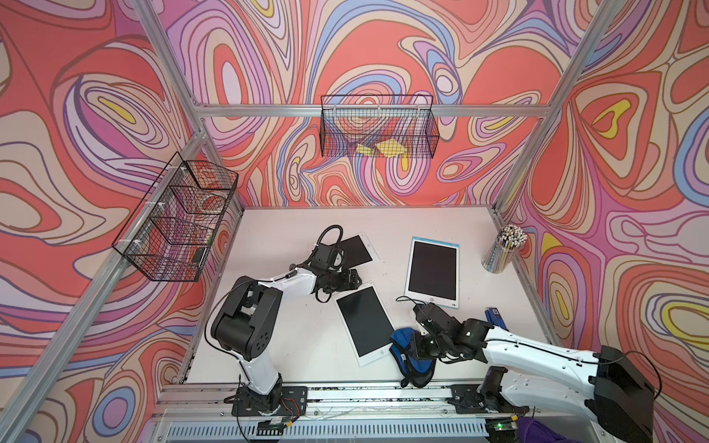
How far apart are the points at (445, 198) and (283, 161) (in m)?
0.733
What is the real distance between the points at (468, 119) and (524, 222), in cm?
47.2
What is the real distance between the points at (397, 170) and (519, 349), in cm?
79.5
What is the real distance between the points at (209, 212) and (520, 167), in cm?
115.7
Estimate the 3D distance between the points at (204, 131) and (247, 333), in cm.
78.6
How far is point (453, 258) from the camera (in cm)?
105.5
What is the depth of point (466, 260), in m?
1.054
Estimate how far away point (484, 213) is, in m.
1.225
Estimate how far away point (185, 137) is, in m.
0.889
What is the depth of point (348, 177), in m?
1.152
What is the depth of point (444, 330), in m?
0.629
